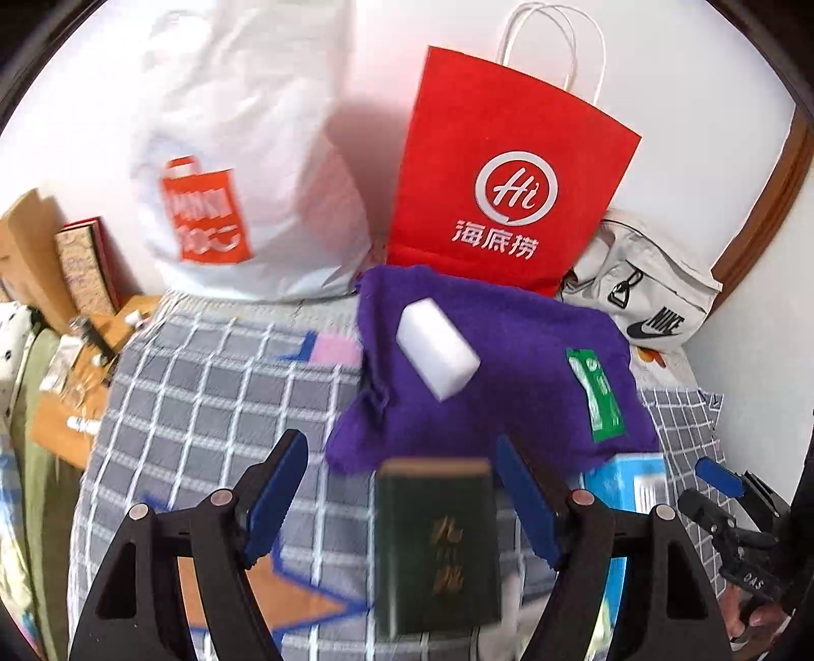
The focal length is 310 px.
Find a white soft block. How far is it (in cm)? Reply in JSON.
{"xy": [428, 338], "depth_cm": 26.3}
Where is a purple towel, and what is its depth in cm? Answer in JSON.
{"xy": [524, 391], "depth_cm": 31.5}
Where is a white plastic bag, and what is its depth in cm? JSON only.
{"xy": [250, 205], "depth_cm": 19.0}
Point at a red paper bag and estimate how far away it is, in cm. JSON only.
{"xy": [513, 168], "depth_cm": 24.3}
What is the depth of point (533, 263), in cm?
33.3
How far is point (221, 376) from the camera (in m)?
0.258
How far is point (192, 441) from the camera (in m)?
0.220
